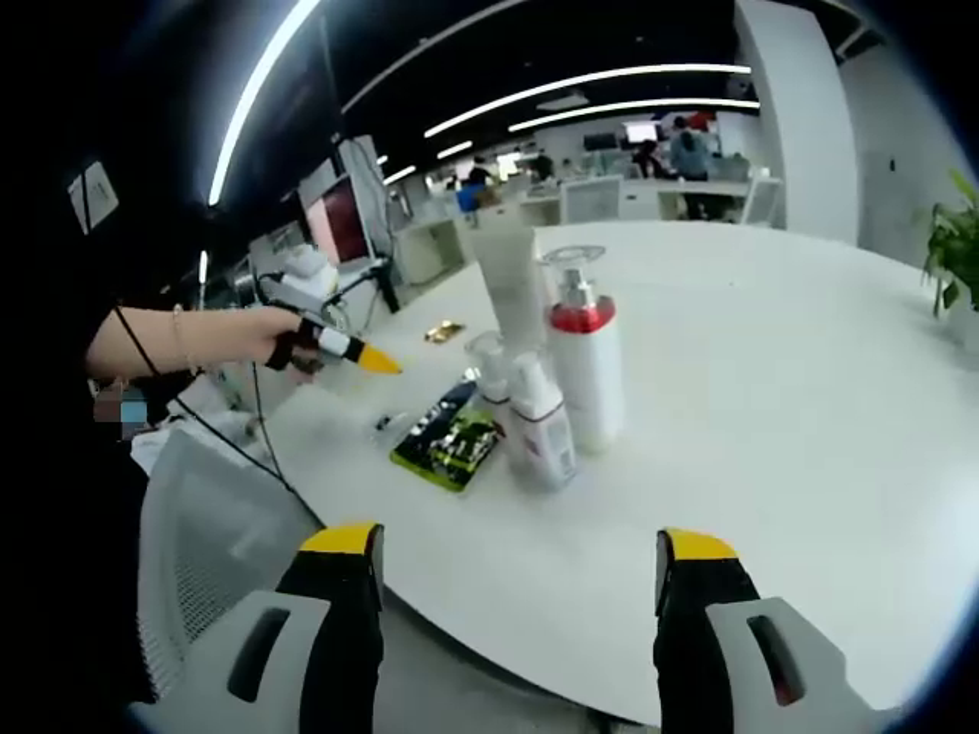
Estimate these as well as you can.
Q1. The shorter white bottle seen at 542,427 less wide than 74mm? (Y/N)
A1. Y

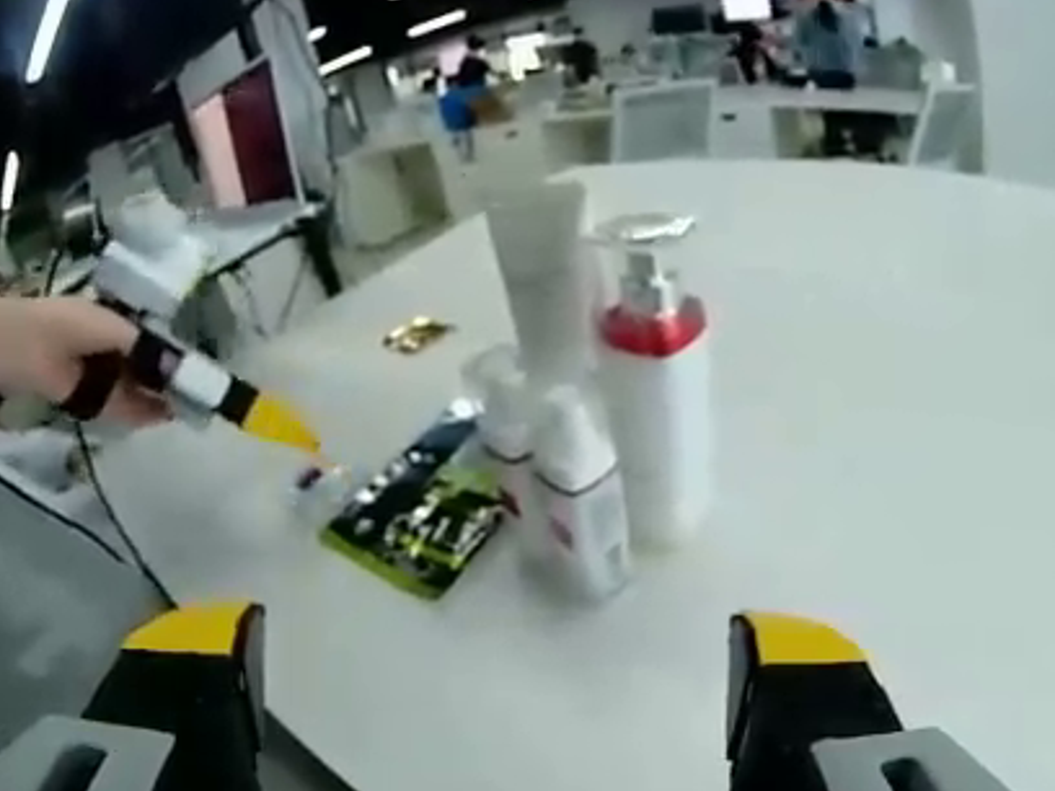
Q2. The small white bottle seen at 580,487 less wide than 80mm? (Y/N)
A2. Y

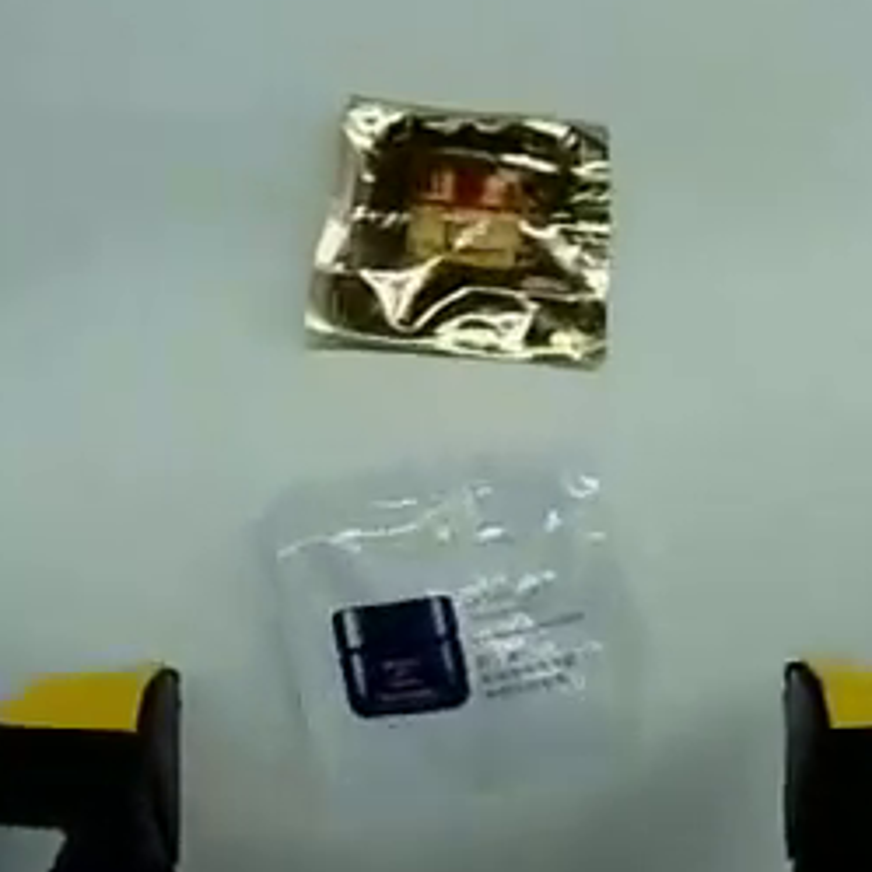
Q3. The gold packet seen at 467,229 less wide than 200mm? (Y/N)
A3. Y

